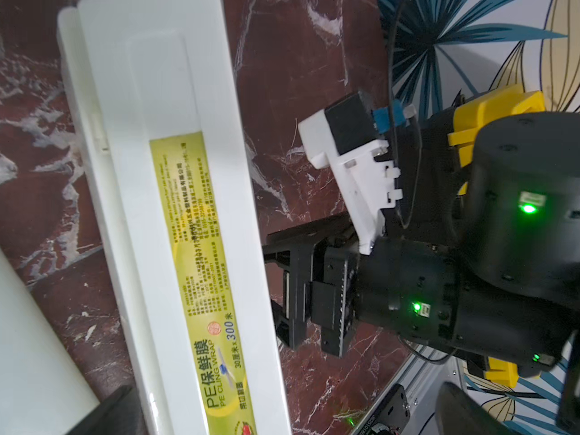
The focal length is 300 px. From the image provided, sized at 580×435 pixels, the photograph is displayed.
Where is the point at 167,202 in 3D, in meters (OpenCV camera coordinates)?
(-0.061, -0.007, 0.149)

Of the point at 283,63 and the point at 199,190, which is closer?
the point at 199,190

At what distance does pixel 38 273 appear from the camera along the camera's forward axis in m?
0.214

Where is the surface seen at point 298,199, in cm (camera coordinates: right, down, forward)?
(1.0, -2.0, 37.4)

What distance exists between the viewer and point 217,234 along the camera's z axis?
0.510ft

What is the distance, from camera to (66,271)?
8.86 inches

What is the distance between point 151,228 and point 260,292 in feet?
0.211

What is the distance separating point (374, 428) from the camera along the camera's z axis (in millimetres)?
449

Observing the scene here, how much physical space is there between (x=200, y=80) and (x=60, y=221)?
0.547 ft

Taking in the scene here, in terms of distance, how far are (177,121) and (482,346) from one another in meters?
0.192

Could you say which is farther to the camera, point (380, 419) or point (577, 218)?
point (380, 419)

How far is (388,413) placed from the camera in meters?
0.482

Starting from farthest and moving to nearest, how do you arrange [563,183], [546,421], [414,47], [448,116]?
[546,421] > [414,47] > [448,116] > [563,183]

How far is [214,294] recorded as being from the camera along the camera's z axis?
0.161m

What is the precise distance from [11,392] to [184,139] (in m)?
0.166

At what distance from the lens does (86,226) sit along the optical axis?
0.234 meters

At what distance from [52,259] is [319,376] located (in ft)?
1.063

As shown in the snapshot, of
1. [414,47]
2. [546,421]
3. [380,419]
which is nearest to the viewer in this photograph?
[380,419]

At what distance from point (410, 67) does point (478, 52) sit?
105 millimetres

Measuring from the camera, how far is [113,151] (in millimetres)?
141

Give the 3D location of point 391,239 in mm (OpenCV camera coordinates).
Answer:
(65, 14, 197)

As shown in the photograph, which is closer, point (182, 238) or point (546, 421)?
point (182, 238)

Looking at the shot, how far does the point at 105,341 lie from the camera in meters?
0.241
